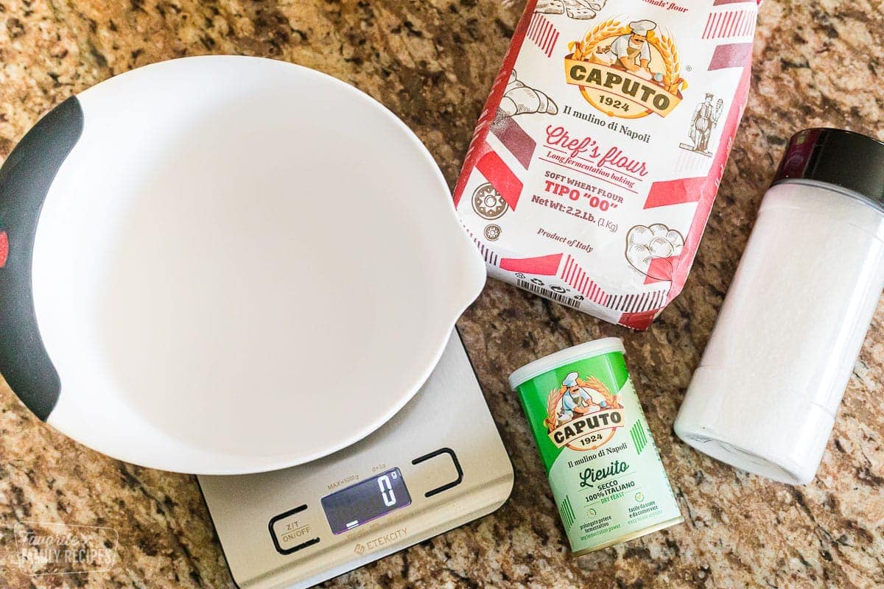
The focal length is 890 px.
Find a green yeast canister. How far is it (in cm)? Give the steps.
Location: (596, 445)
Edge pixels: (562, 350), (629, 539)
Size in pixels = √((629 - 562)² + (539 - 350)²) = 201 px
True size ≈ 10.4 cm
Depth = focal length × true size / size in pixels = 890 × 10.4 / 201 = 46.0 cm
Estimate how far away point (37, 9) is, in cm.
50.8
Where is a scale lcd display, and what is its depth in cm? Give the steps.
Location: (366, 501)
Edge pixels: (325, 517), (404, 485)
Size in pixels = √((404 - 325)² + (517 - 485)²) = 85 px
True size ≈ 4.5 cm
Depth = focal length × true size / size in pixels = 890 × 4.5 / 85 = 47.1 cm
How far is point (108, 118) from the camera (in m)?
0.434
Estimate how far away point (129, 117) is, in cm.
44.0
